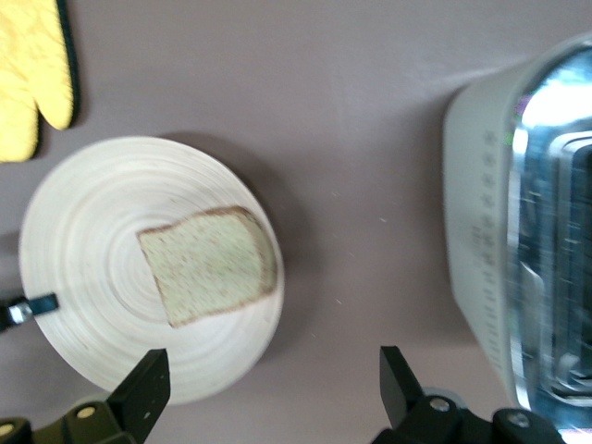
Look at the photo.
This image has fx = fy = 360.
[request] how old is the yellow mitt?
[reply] Can't tell its age from a photo.
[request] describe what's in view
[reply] A slice of bread sits on a round, pale plate on a grey surface, with a shiny-topped appliance that looks like a toaster on the right, part of a yellow mitt at the top left and dark gripper parts at the edges.
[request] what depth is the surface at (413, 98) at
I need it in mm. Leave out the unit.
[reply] 350
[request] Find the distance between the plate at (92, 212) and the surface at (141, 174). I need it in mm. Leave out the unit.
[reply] 87
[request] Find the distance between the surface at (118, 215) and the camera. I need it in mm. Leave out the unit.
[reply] 430
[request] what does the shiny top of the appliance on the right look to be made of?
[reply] Polished metal, by the look of it
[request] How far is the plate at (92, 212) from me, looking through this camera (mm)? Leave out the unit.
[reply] 431
